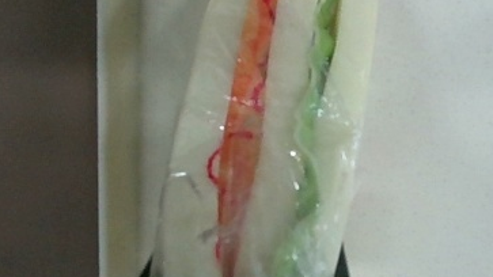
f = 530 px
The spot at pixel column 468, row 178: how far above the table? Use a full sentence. Relative to the table, the height of the spot at pixel column 468, row 178 is 0 mm.
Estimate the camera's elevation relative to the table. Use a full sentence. The lens's height over the table is 182 mm.
